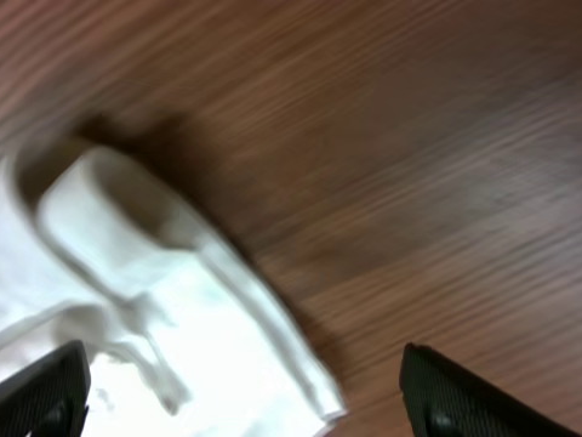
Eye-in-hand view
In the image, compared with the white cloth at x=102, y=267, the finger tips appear lower.
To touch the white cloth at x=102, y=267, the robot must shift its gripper 48 mm left, 5 mm up and 35 mm forward.
